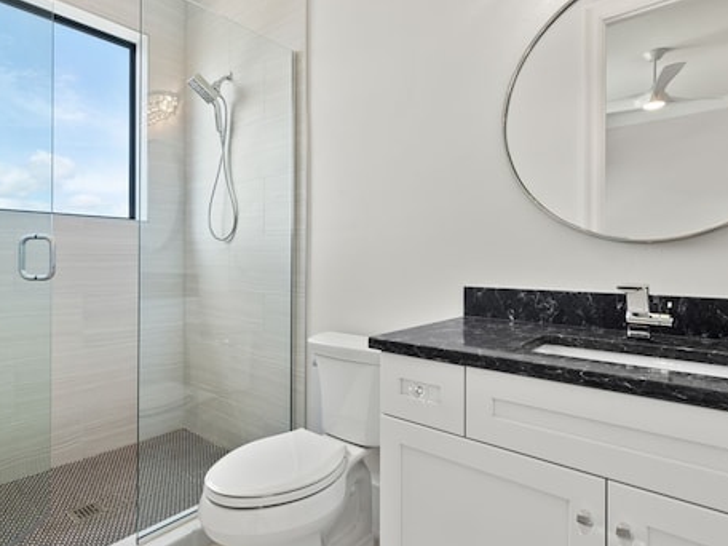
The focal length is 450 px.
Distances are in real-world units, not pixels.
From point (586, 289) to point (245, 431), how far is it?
5.02ft

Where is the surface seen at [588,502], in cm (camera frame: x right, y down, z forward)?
(41, 42, 86)

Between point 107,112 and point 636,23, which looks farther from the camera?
point 107,112

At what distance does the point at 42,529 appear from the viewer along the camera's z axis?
5.47ft

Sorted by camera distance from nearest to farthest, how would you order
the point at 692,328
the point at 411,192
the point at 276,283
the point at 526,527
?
the point at 526,527 < the point at 692,328 < the point at 411,192 < the point at 276,283

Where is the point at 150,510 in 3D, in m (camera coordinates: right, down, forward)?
(-0.80, 0.88, 1.67)

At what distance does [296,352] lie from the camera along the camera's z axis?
2.14 m

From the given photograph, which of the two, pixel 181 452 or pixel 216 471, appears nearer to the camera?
pixel 216 471

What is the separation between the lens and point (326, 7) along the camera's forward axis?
1.98m

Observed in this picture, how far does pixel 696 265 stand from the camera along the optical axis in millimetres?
1212

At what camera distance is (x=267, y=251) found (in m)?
2.07

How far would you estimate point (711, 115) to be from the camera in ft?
3.87

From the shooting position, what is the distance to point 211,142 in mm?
1900

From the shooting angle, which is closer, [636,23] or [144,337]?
[636,23]

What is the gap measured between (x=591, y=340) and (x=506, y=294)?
1.15ft

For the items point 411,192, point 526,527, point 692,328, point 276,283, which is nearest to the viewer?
point 526,527

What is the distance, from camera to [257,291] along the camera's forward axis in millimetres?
2054

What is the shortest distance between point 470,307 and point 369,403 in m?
0.48

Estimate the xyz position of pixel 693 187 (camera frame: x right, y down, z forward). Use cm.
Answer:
(85, -22, 120)

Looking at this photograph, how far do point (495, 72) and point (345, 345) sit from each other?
1.07m

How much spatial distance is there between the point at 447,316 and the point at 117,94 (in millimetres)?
2197

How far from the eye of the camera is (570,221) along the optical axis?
1.37m

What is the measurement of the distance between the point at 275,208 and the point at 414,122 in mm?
758
